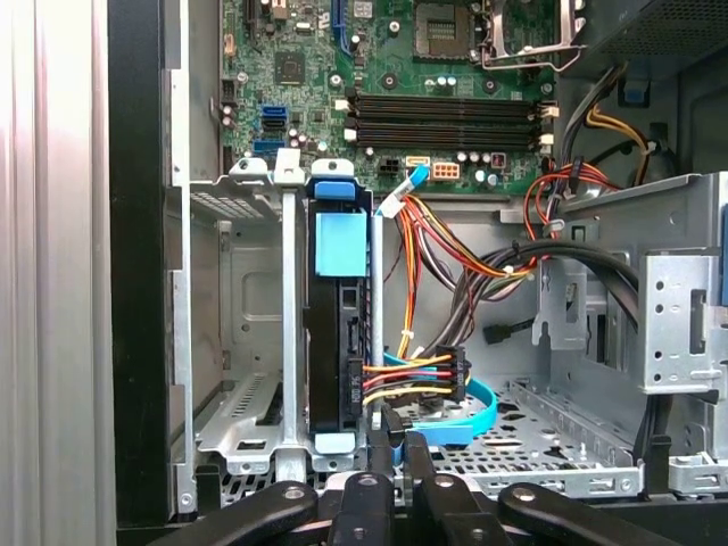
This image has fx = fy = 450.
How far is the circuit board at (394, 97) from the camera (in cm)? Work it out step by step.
Physical span ≈ 24.0 cm
Opposite edges: (222, 97), (551, 97)
Span in pixels = 551 - 222 = 329 px
Depth = focal length · physical span / span in pixels = 450 · 24.0 / 329 = 32.8 cm
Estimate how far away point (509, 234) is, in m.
0.35
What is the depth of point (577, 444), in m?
0.24
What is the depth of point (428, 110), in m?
0.32
